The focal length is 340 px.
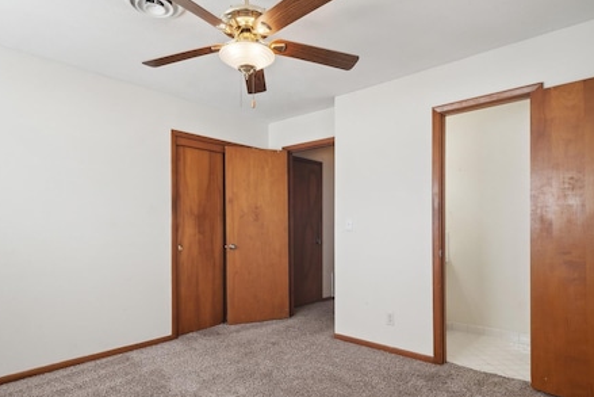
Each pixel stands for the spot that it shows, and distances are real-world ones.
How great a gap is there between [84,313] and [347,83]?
121 inches

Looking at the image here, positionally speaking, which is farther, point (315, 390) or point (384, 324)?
point (384, 324)

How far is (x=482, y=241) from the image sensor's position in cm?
364

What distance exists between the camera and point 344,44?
254 centimetres

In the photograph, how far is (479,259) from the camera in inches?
144

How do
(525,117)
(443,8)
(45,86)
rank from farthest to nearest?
(525,117), (45,86), (443,8)

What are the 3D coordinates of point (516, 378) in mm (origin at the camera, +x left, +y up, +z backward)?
(-1621, -1344, -2471)

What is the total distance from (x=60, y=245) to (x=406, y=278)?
9.54 ft

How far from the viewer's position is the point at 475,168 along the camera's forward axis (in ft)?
12.2

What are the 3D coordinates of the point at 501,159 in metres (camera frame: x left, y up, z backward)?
(-2.05, 0.37, -3.57)

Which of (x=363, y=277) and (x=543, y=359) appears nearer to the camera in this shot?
(x=543, y=359)

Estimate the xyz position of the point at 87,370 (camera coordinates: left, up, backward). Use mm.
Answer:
(1669, -1370, -2506)

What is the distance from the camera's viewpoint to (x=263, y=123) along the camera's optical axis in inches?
176

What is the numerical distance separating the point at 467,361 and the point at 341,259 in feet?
4.53

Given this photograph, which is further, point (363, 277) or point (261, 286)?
point (261, 286)

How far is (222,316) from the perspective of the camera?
3.88m

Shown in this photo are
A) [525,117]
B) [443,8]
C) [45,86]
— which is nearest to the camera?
[443,8]

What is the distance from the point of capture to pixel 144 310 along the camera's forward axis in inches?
123

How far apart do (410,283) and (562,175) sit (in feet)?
4.29

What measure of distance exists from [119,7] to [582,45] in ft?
9.55

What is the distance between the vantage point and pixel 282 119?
4.39m

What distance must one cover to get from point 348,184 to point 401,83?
1.00 m

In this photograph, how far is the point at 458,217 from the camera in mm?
3845
